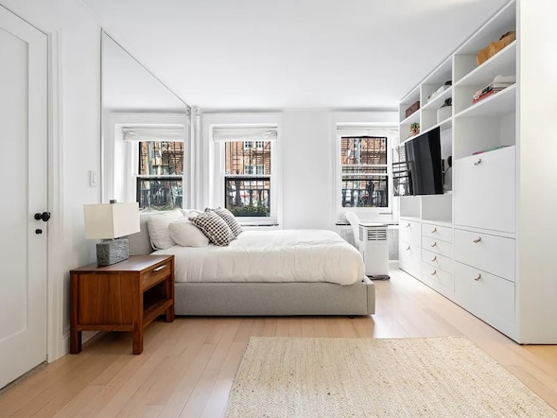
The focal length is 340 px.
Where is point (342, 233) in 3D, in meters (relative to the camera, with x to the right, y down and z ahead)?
(1.00, 0.38, 5.28)

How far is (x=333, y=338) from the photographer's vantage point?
2.48 m

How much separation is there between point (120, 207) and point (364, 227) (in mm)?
3064

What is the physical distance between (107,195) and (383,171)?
4155 mm

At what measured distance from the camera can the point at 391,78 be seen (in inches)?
158

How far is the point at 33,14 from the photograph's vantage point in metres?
2.03

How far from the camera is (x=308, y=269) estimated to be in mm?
2898

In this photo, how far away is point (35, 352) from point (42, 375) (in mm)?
163

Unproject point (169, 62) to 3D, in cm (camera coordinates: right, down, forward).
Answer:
(-113, -152, 352)

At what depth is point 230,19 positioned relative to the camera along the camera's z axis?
271 centimetres

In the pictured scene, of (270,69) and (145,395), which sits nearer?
(145,395)

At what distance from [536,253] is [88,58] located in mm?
3545

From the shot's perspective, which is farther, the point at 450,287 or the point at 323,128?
the point at 323,128

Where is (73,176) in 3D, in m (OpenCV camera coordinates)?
(-1.44, -0.23, 2.38)

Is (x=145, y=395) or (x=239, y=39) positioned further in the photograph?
(x=239, y=39)

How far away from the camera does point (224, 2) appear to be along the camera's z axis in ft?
8.15

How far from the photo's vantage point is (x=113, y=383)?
74.1 inches

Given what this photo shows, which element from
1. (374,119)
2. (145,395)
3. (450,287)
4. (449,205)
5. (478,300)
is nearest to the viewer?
(145,395)

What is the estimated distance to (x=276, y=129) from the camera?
5.35m

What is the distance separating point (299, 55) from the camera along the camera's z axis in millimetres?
3351

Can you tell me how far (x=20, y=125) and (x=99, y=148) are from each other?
758mm

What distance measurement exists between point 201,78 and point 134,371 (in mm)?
3144

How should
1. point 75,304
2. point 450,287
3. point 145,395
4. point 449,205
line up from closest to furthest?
point 145,395 < point 75,304 < point 450,287 < point 449,205
